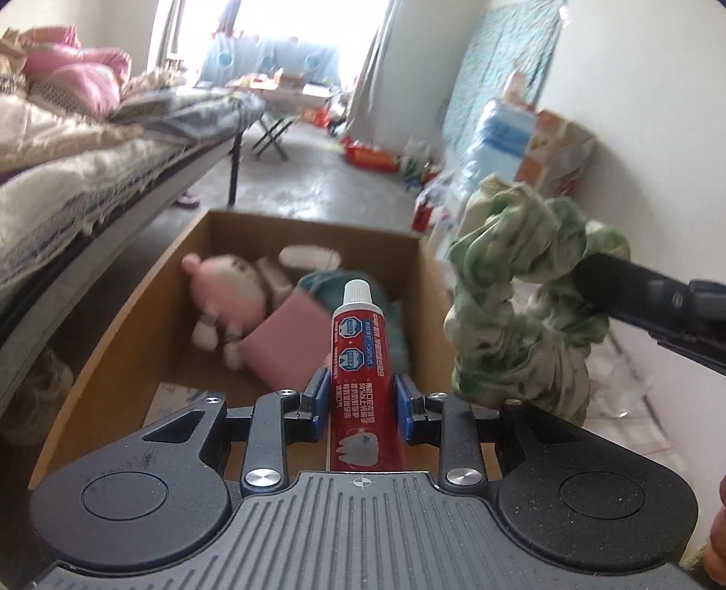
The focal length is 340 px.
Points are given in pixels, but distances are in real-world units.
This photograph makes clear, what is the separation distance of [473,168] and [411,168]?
1.316 metres

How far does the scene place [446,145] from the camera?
2.185 m

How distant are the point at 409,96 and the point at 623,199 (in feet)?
6.704

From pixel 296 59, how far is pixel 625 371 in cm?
404.0

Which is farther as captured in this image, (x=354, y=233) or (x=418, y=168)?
(x=418, y=168)

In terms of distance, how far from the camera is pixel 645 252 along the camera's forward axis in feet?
2.033

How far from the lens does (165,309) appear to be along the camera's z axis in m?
0.297

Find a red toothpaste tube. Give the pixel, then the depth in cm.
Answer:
(355, 358), 13.6 cm

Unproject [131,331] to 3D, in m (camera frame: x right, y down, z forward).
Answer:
(-0.194, 0.027, 0.235)

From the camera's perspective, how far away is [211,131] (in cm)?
82.4

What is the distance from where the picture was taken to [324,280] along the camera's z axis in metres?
0.395

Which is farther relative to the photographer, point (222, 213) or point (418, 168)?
point (418, 168)

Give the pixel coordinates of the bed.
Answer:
(68, 181)

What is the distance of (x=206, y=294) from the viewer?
318 millimetres

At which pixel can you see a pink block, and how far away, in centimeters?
(290, 345), 33.2 centimeters

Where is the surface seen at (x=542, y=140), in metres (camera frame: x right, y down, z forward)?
(0.511, -0.460, 0.813)

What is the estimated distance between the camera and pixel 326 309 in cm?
38.0

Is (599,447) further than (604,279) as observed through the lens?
No

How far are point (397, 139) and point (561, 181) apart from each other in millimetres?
1907

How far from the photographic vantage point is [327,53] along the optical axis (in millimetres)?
3051

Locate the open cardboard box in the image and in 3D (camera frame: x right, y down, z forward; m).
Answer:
(113, 336), at (-0.191, 0.027, 0.206)
